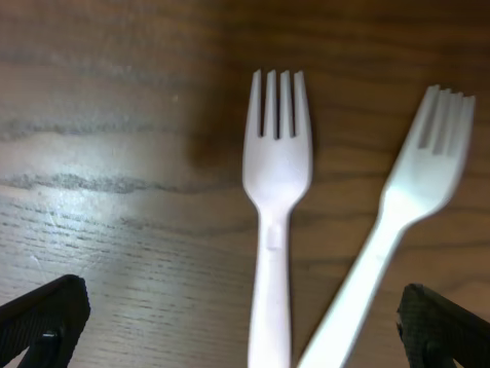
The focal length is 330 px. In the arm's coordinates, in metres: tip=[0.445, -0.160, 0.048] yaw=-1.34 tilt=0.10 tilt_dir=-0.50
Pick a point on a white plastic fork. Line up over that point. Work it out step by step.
White plastic fork: at (424, 176)
Where the gripper would land: (232, 217)
Error right in the image ≈ 0.075 m
Error up in the image ≈ 0.023 m
Image right, in the arm's axes = (cos(yaw), sin(yaw)) = (cos(-1.34), sin(-1.34)) = (0.229, -0.973)
Image up, in the arm's axes = (-sin(yaw), cos(yaw)) = (0.973, 0.229)
Move = error right × image right + error up × image up = 0.075 × (0.229, -0.973) + 0.023 × (0.973, 0.229) = (0.040, -0.068) m
Target = tip + move = (0.445, -0.160) + (0.040, -0.068) = (0.485, -0.228) m
Length of the move = √(0.040² + (-0.068)²) = 0.079 m
Lined up already (within 0.02 m)? 0.079 ≥ 0.02, so no
